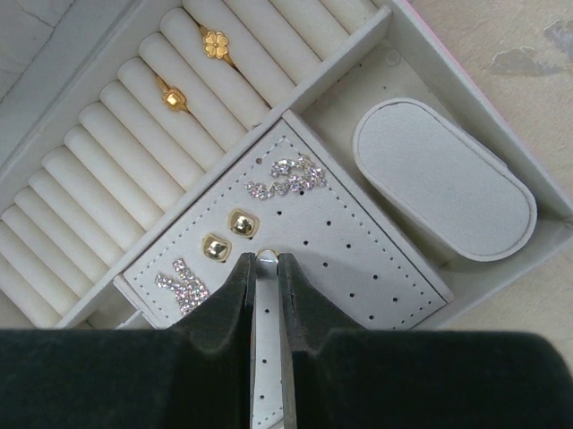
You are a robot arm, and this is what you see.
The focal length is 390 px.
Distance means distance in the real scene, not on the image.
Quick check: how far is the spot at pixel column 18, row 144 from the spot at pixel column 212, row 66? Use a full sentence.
The distance from the spot at pixel column 18, row 144 to the spot at pixel column 212, row 66 is 9.2 cm.
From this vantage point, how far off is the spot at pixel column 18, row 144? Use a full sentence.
In camera coordinates, the spot at pixel column 18, row 144 has a depth of 16.4 cm.
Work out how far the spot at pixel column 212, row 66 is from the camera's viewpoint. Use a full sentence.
Along the camera's viewing axis, the spot at pixel column 212, row 66 is 15.7 cm out.
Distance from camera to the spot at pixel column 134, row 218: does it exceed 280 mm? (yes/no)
No.
